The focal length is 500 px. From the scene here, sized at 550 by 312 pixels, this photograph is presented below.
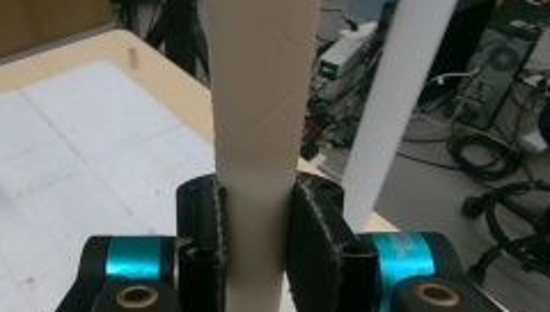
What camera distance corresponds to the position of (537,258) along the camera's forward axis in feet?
4.226

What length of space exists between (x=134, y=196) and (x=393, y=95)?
1.162ft

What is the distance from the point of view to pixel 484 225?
4.847ft

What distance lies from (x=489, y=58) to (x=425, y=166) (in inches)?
15.04

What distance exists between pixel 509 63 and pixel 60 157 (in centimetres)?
147.9

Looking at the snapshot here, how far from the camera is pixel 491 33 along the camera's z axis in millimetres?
1632

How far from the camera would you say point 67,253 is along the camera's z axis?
43.8 centimetres

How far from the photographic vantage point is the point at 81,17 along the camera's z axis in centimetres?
202.7

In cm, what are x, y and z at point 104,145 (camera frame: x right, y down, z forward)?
(-19.8, -1.2, 56.1)

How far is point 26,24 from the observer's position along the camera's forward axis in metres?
1.867

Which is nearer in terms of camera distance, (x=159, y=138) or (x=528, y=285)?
(x=159, y=138)

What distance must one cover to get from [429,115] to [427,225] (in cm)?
51.4

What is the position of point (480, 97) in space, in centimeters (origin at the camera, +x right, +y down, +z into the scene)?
(65.3, -18.4, 174.1)

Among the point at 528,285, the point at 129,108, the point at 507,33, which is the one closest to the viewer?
the point at 129,108

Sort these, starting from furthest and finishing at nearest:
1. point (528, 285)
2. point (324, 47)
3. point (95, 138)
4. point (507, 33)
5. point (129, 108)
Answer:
point (324, 47)
point (507, 33)
point (528, 285)
point (129, 108)
point (95, 138)

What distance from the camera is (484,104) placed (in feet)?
5.711

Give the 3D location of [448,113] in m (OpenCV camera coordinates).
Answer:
(0.583, -0.140, 1.825)

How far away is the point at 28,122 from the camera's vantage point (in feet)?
1.892

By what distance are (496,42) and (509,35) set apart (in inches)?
1.61

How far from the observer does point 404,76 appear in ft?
0.690

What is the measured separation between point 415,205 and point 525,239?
1.030 feet

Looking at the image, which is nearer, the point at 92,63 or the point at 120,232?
the point at 120,232
